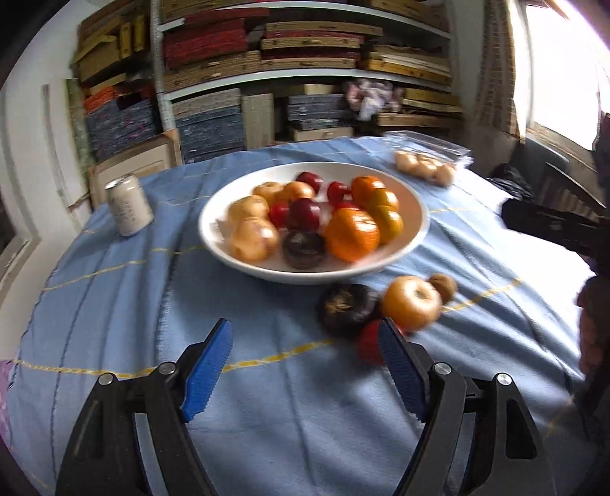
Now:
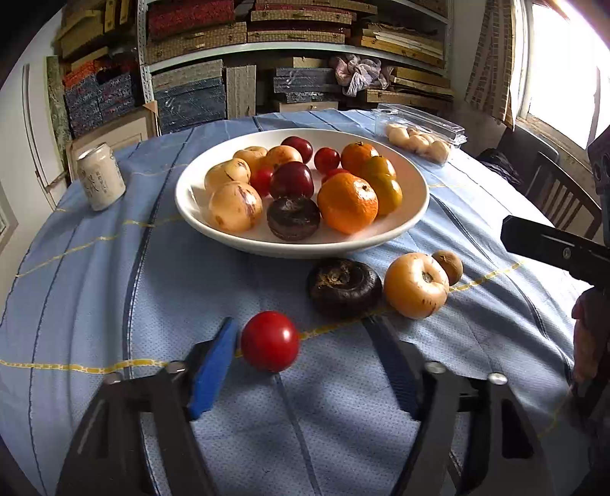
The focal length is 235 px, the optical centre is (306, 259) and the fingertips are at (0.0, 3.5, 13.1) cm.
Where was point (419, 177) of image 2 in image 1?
[417, 206]
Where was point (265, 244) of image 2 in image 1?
[277, 273]
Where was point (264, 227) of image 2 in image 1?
[278, 257]
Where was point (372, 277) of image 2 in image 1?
[373, 299]
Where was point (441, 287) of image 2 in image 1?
[433, 304]
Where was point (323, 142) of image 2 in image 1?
[333, 175]
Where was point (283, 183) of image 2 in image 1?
[295, 218]
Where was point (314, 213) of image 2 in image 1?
[320, 245]
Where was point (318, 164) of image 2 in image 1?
[329, 196]
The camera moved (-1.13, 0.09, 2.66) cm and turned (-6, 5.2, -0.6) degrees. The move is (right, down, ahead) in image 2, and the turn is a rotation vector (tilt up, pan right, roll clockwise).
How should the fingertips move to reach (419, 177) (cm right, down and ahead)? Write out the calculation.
Match in image 1: (417, 206)
Lens distortion: significant, but it mostly cancels in the depth
Without the rotation = (417, 206) rotated by (6, -5.2, 0.6) degrees = (395, 183)
Disparity in x = 395 − 419 = -24 px
Pixels from centre = 395 − 306 = 89 px
Depth = (focal length × move right − pixels from centre × move ahead) / disparity = (235 × (-1.13) − 89 × 2.66) / (-24) = (-265.55 − 236.74) / (-24) = -502.29 / (-24) = 20.9 cm
Right of the camera ≈ 11.4 cm
Down from the camera ≈ -8.4 cm
Offset = (right, down, depth) − fingertips = (11.4, -8.4, 20.9) − (0.0, 3.5, 13.1) = (11.4, -11.9, 7.8) cm
Is that point where the fingertips would close? no
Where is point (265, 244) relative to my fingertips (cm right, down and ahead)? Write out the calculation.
Match in image 1: (277, 273)
Lens distortion: small
Without the rotation = (277, 273) rotated by (6, -5.2, 0.6) degrees = (255, 248)
Disparity in x = 255 − 265 = -10 px
Pixels from centre = 255 − 306 = -51 px
Depth = (focal length × move right − pixels from centre × move ahead) / disparity = (235 × (-1.13) − (-51) × 2.66) / (-10) = (-265.55 − (-135.66)) / (-10) = -129.89 / (-10) = 13.0 cm
Right of the camera = (x − centre x) × depth / focal length = (265 − 306) × 13.0 / 235 = -2.3 cm
Down from the camera = (y − centre y) × depth / focal length = (244 − 259) × 13.0 / 235 = -0.8 cm
Offset = (right, down, depth) − fingertips = (-2.3, -0.8, 13.0) − (0.0, 3.5, 13.1) = (-2.3, -4.3, -0.1) cm
Is that point where the fingertips would close? no
